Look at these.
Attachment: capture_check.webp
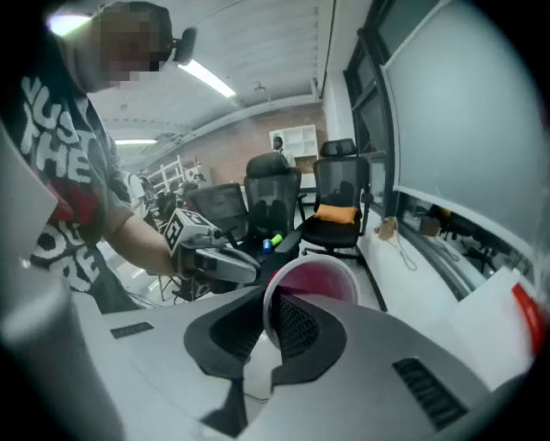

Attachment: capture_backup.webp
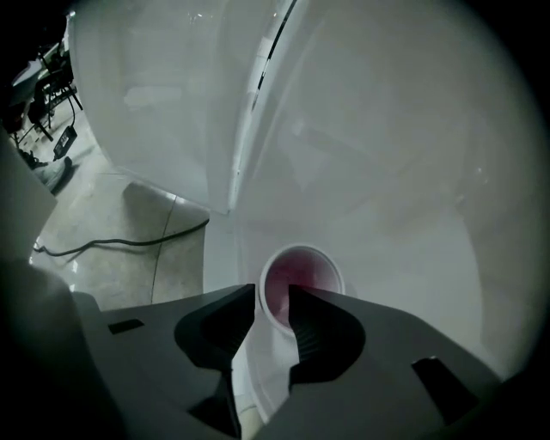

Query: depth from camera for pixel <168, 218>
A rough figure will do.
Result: roughly 23 cm
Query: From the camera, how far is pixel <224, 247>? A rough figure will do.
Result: roughly 22 cm
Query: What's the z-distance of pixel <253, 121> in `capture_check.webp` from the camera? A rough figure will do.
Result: roughly 263 cm
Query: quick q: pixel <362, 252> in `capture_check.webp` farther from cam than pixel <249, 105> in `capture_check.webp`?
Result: no
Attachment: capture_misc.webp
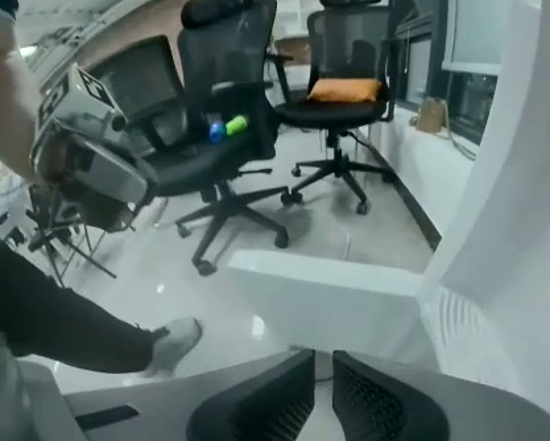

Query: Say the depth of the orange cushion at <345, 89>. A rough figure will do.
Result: roughly 92 cm
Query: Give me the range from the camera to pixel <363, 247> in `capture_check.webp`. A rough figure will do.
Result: roughly 115 cm
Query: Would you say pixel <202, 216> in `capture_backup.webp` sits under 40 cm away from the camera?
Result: yes
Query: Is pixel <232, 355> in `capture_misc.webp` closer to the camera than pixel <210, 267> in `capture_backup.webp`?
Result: no
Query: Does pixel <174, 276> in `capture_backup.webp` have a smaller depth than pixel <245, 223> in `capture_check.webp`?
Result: yes
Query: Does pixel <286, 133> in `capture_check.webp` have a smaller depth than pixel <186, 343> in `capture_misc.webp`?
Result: no
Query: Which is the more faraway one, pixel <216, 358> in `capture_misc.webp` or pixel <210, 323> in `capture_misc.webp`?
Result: pixel <210, 323> in `capture_misc.webp`
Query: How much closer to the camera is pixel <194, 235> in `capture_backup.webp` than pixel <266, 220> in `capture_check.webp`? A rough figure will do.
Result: 82 cm
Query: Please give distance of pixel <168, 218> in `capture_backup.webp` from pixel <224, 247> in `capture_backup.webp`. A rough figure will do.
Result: roughly 14 cm
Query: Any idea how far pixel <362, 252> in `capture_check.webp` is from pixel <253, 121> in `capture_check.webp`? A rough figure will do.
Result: roughly 335 cm
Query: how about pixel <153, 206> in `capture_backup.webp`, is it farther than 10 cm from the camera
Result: yes
